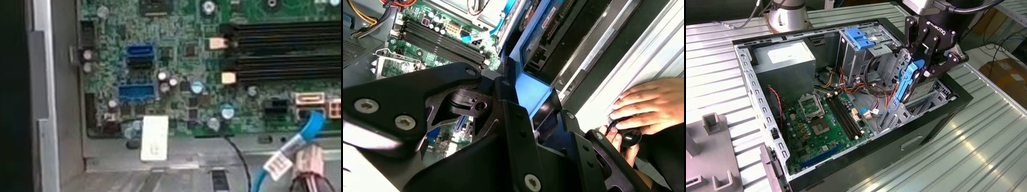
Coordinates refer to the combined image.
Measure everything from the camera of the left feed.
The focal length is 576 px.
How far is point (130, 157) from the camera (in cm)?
36.2
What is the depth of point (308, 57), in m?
0.35
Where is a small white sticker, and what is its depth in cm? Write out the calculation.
Position in the image: (153, 136)
Edges: (153, 160), (157, 116)
Apparent size = sqrt((157 - 153)**2 + (160 - 116)**2) = 44 px
True size ~ 2.3 cm
Distance = focal length * true size / apparent size = 576 * 2.3 / 44 = 30.1 cm
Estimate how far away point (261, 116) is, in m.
0.35
